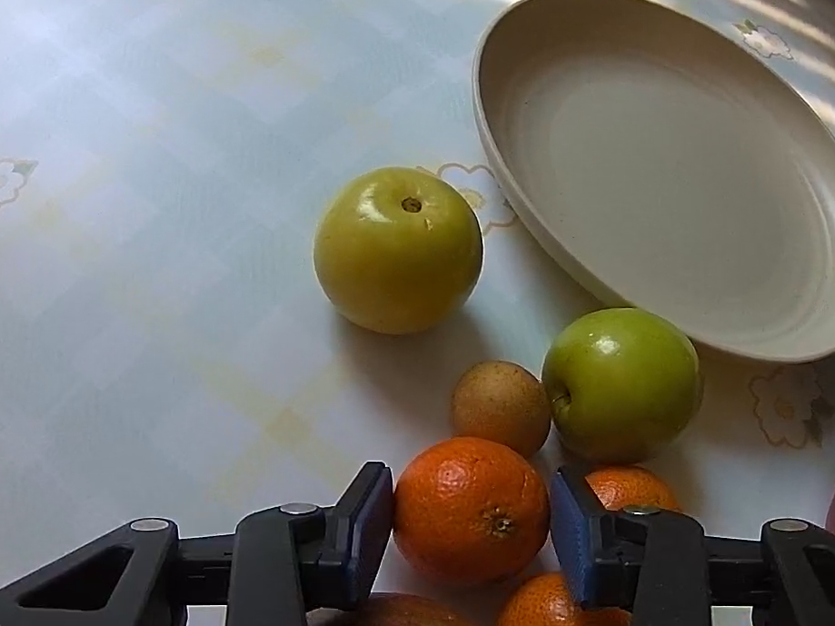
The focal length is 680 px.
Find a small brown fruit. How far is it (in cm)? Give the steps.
Pixel: (501, 406)
Edge pixels: (454, 390), (551, 420)
Size in the image = √((551 − 454)² + (420 − 390)²) = 102 px
Real size ≈ 2.8 cm
Distance from the camera = focal length × real size ÷ size in the image = 680 × 2.8 ÷ 102 = 18.7 cm
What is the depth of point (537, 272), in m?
0.23
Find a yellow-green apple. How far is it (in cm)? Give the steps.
Pixel: (399, 250)
Edge pixels: (349, 322), (446, 182)
Size in the image = √((446 − 349)² + (322 − 182)²) = 170 px
Real size ≈ 4.7 cm
Distance from the camera = focal length × real size ÷ size in the image = 680 × 4.7 ÷ 170 = 18.8 cm
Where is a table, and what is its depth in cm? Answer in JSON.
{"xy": [99, 86], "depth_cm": 21.7}
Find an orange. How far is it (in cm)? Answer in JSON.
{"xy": [472, 513], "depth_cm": 14.3}
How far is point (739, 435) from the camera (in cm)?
22.6
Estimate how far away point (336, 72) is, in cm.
25.4
